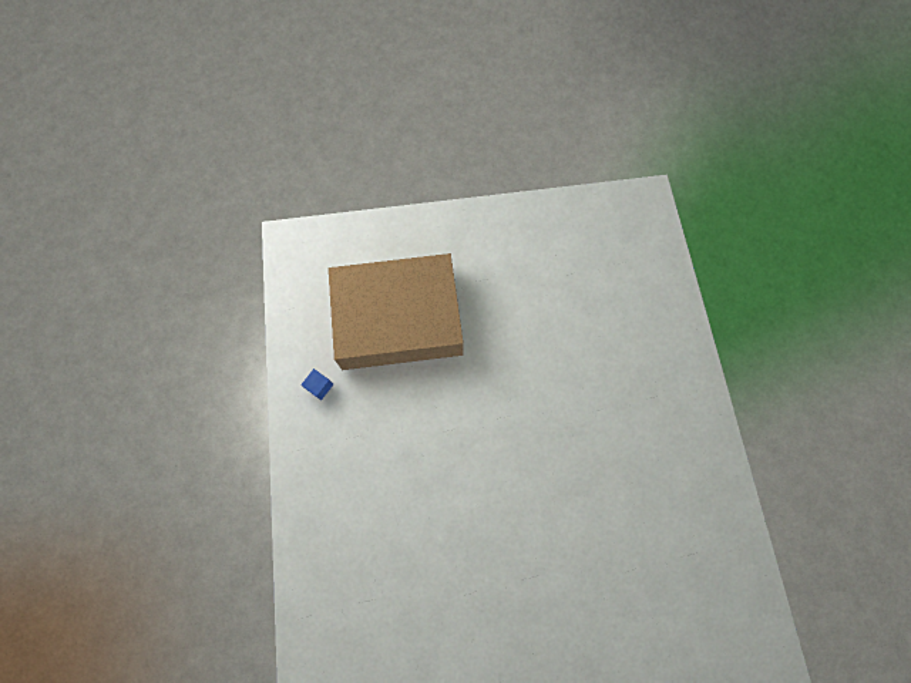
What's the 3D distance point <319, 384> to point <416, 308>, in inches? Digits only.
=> 9.2
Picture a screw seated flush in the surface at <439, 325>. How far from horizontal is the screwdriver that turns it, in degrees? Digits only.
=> 90
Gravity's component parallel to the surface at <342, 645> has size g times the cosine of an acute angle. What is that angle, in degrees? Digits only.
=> 90
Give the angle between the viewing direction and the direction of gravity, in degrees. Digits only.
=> 18
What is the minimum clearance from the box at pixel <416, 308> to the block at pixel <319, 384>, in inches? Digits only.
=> 1.2
